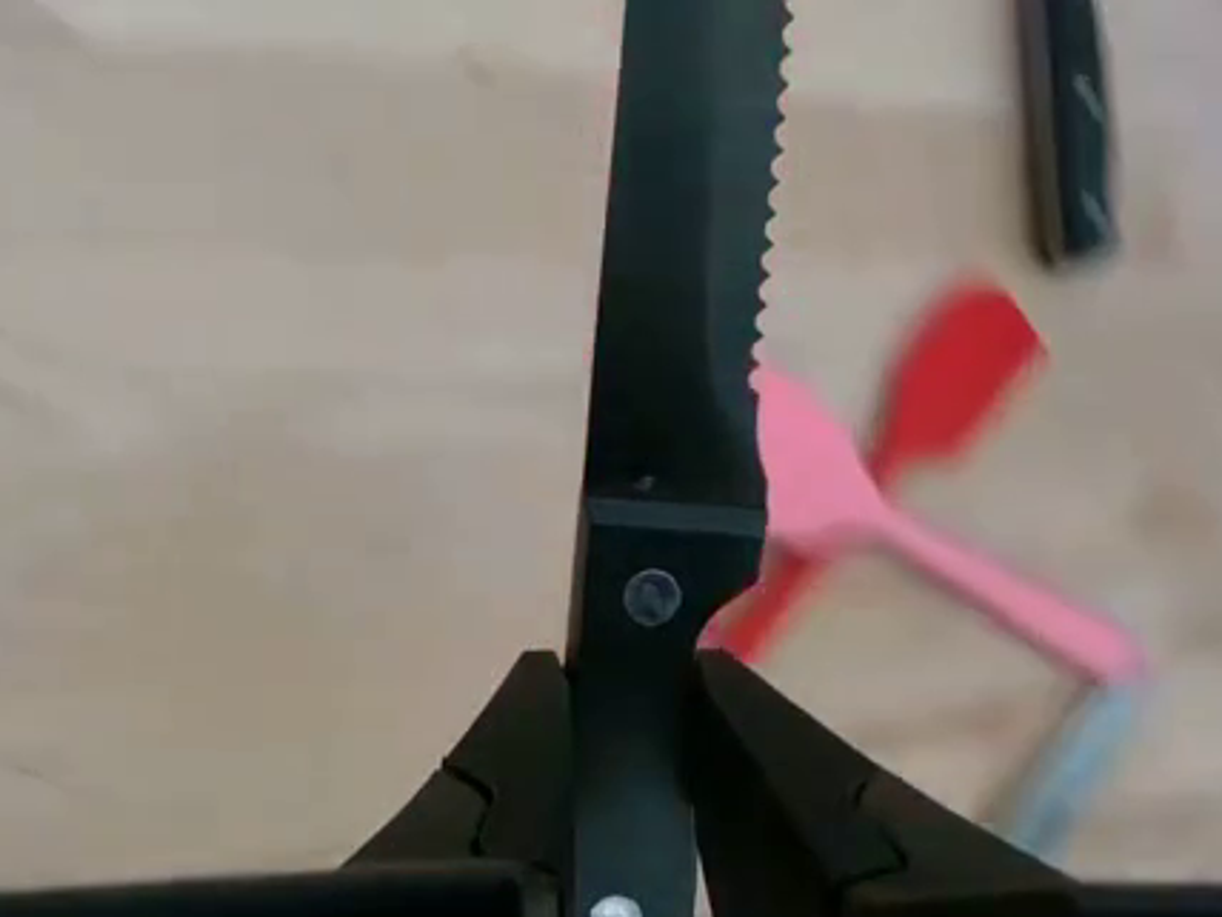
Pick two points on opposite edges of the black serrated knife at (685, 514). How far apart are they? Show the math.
True size ≈ 2.0 cm
Endpoints: (583, 505), (764, 521)
Apparent size = √((764 − 583)² + (521 − 505)²) = 182 px
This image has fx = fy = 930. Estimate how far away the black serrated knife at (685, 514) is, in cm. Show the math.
Depth = focal length × true size / apparent size = 930 × 2.0 / 182 = 10.2 cm
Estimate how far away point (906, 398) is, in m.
0.277
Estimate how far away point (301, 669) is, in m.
0.220
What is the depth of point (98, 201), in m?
0.201
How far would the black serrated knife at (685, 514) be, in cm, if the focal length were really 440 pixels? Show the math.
Depth = focal length × true size / apparent size = 440 × 2.0 / 182 = 4.8 cm
